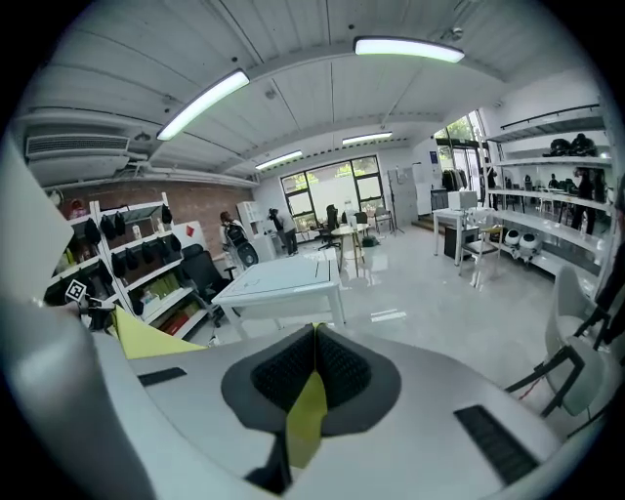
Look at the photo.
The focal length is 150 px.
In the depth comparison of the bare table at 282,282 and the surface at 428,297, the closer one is the bare table at 282,282.
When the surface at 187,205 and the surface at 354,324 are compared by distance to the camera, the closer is the surface at 354,324.
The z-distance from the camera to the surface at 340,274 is 3.13 m.
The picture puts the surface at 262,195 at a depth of 6.32 m.
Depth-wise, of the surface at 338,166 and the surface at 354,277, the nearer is the surface at 354,277.
